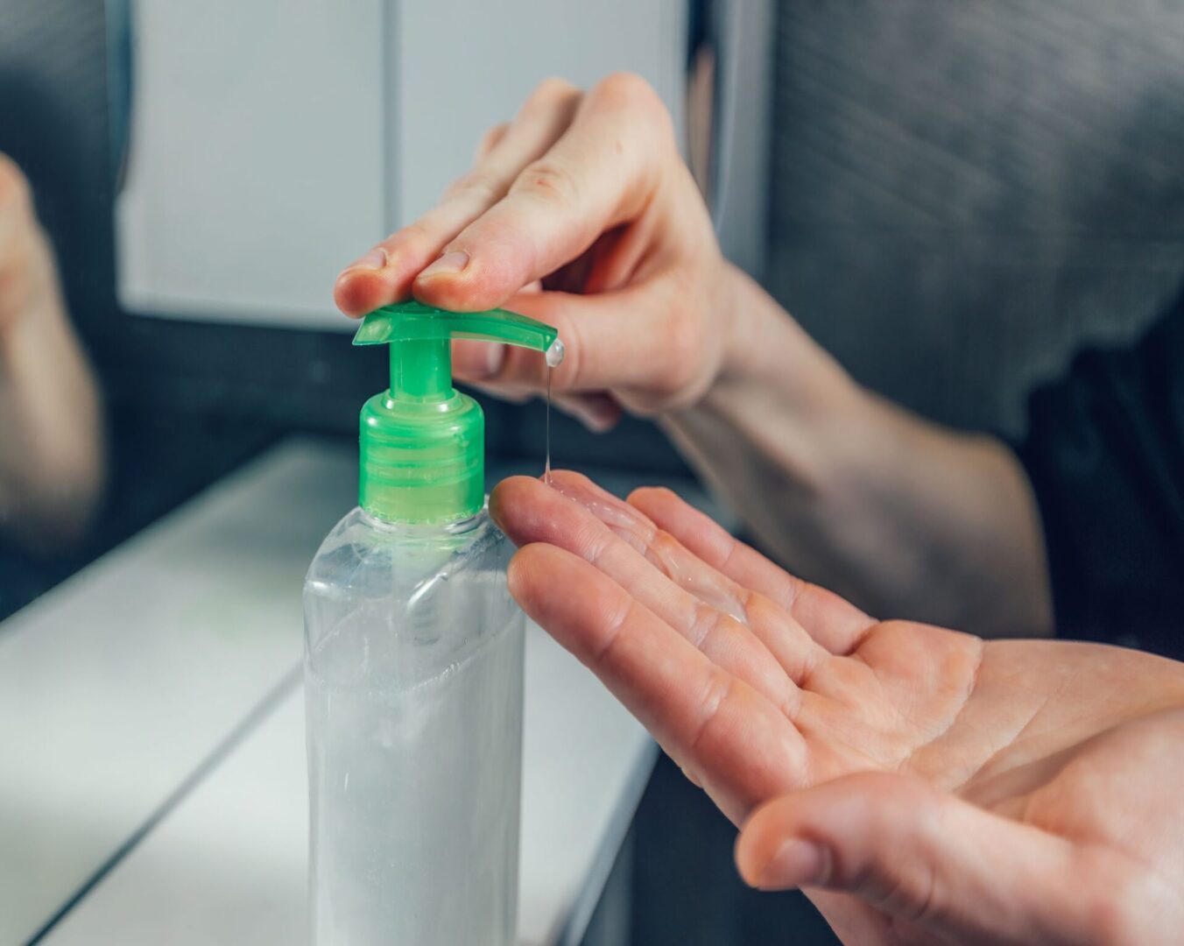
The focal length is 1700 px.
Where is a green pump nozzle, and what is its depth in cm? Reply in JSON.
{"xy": [433, 411], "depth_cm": 41.2}
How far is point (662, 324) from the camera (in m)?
0.56
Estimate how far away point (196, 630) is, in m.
0.58
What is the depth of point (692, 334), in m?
0.58
